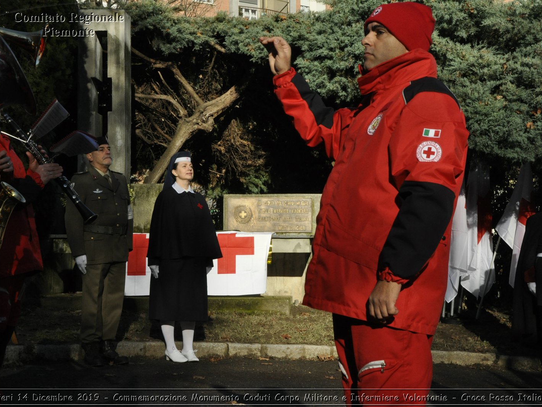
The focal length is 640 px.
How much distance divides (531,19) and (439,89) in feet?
22.6

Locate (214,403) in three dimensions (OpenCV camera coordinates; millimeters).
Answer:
(-457, 1625, 5226)

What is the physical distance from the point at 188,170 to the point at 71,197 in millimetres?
2398

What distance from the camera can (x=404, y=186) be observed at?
2.44 metres

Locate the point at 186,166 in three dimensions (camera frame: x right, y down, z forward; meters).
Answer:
(-0.98, -0.43, 7.40)

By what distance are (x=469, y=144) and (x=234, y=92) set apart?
18.5ft

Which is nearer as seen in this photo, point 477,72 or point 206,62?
point 477,72

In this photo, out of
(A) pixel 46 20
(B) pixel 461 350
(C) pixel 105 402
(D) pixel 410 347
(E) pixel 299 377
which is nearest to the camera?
(D) pixel 410 347

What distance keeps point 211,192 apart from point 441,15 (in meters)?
7.34

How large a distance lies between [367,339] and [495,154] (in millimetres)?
6762

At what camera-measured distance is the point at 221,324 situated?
8.81 m

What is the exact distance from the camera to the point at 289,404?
5254 mm

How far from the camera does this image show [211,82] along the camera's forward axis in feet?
43.9

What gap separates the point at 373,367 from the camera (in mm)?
2473

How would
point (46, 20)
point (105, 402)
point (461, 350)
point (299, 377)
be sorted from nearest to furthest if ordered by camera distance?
point (105, 402), point (299, 377), point (461, 350), point (46, 20)

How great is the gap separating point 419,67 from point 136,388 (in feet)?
13.6

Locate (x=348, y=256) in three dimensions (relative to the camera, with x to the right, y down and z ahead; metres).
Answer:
(0.31, 0.21, 2.57)

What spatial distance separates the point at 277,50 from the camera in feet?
9.97

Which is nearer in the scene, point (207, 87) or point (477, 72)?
point (477, 72)

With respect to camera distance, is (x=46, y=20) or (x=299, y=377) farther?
(x=46, y=20)

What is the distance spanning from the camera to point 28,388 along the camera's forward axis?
567 centimetres

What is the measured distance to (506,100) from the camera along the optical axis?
849 centimetres

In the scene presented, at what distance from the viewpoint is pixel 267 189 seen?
14305mm
